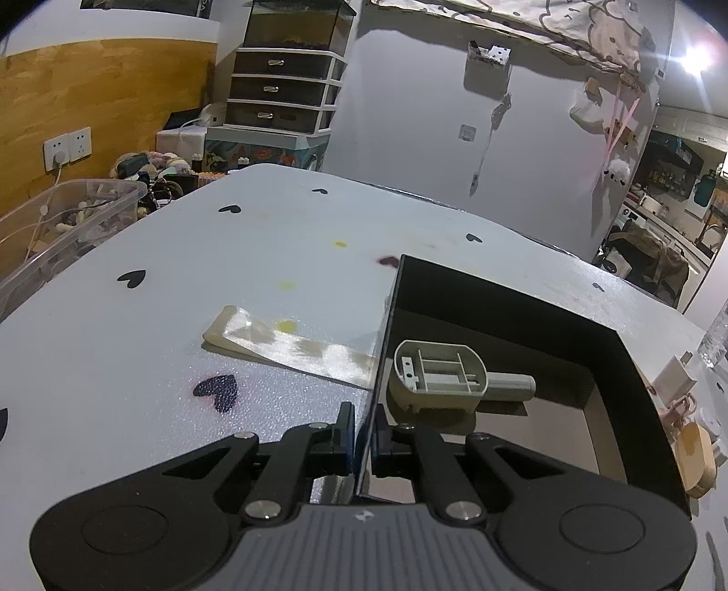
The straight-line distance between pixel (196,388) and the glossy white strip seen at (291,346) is 7.5cm.
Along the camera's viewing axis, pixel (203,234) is 33.6cm out.
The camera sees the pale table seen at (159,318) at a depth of 22.8cm.
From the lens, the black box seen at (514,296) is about 23.0cm away.
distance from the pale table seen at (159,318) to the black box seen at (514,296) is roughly 26.8cm
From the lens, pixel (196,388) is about 19.2cm away.
